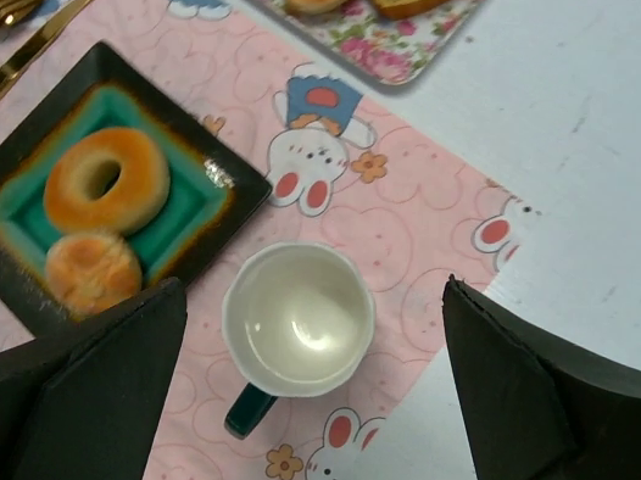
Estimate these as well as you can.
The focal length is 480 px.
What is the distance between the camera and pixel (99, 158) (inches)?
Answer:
14.3 in.
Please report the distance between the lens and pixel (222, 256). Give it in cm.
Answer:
37.6 cm.
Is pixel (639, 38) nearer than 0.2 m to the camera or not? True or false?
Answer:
False.
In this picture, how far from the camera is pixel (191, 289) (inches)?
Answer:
14.7 in.
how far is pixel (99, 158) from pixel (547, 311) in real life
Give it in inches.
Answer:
13.9 in.
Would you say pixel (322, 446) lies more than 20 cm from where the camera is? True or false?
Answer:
True.
